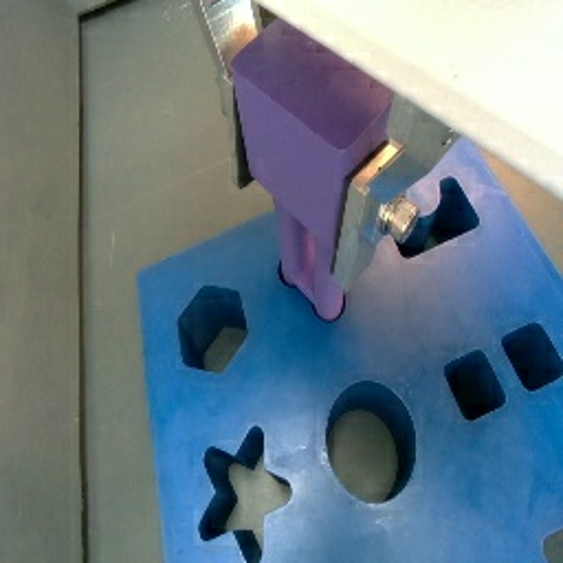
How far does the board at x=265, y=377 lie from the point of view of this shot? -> about 7.3 inches
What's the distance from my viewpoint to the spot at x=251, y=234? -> about 8.7 inches
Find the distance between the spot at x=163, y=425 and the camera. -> about 7.2 inches
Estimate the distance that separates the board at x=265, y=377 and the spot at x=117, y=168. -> about 9.4 inches
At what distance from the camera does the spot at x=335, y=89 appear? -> about 4.7 inches
